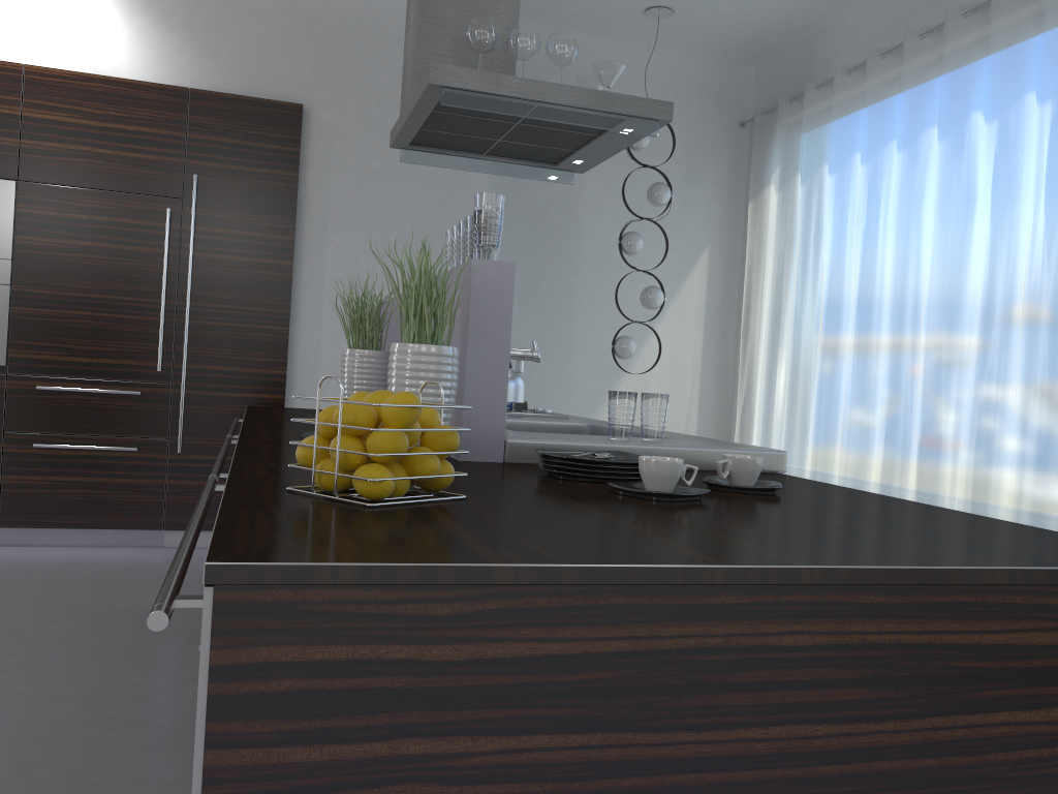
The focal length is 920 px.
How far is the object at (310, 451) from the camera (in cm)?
135.9
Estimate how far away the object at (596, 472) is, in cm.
184.8
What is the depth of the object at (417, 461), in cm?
135.3
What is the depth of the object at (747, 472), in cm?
179.2
